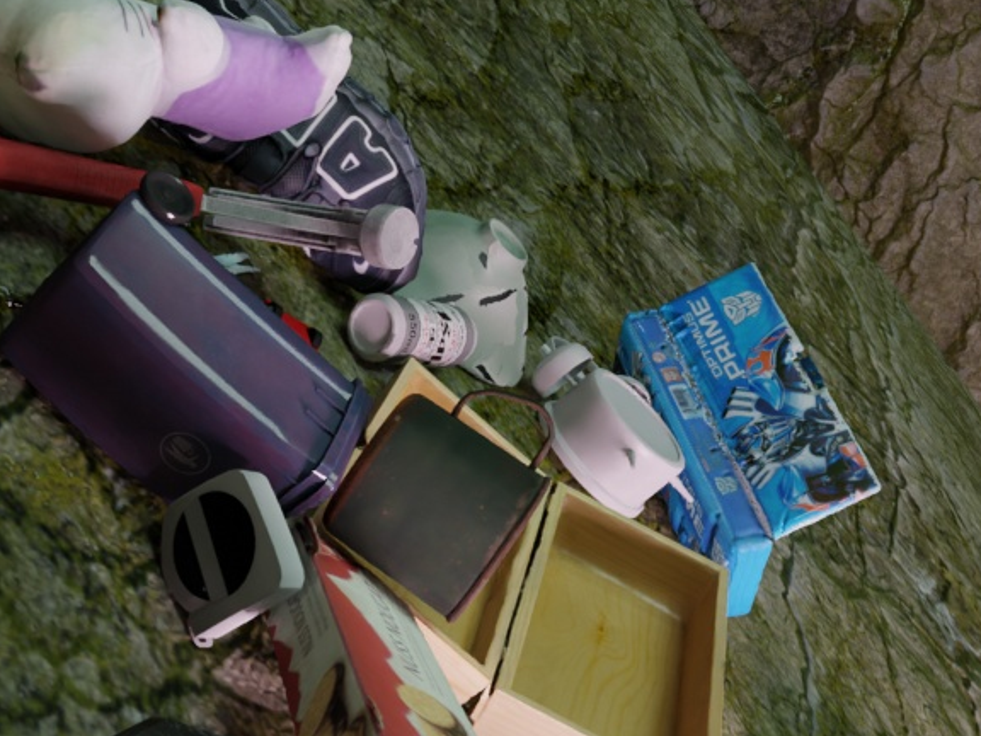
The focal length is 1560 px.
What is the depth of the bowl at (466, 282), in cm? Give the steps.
Opposite edges: (464, 213), (465, 370)
Physical size ≈ 11.6 cm
Size in the image = √((465 − 464)² + (370 − 213)²) = 157 px
Depth = focal length × physical size / size in the image = 1560 × 11.6 / 157 = 115.3 cm
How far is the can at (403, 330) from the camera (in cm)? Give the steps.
Opposite edges: (347, 324), (476, 337)
Physical size ≈ 8.5 cm
Size in the image = √((476 − 347)² + (337 − 324)²) = 130 px
Depth = focal length × physical size / size in the image = 1560 × 8.5 / 130 = 102.0 cm
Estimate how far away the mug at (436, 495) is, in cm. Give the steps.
Opposite edges: (481, 433), (381, 576)
Physical size ≈ 8.4 cm
Size in the image = √((481 − 381)² + (576 − 433)²) = 174 px
Depth = focal length × physical size / size in the image = 1560 × 8.4 / 174 = 75.3 cm
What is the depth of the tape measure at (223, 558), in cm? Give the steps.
Opposite edges: (192, 489), (253, 619)
Physical size ≈ 6.4 cm
Size in the image = √((253 − 192)² + (619 − 489)²) = 144 px
Depth = focal length × physical size / size in the image = 1560 × 6.4 / 144 = 69.3 cm
